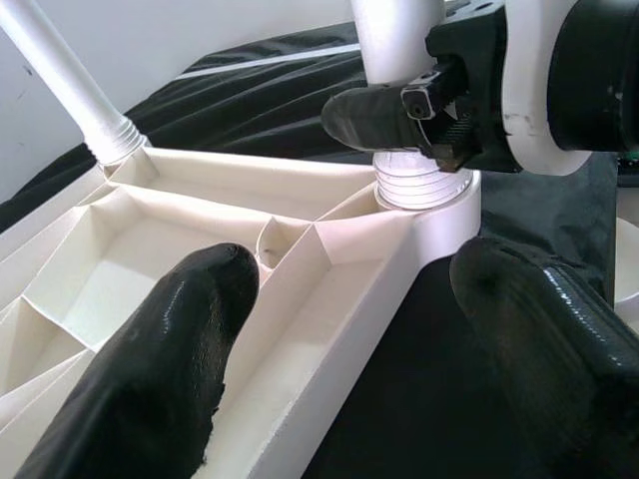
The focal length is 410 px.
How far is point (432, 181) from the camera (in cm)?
18.2
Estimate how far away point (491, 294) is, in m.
0.083
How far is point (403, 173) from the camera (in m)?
0.182
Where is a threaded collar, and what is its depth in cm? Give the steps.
Position in the image: (420, 185)
Endpoints: (376, 181), (469, 181)
Size in the image = 469 − 376 = 93 px
True size ≈ 4.4 cm
Depth = focal length × true size / size in the image = 410 × 4.4 / 93 = 19.4 cm
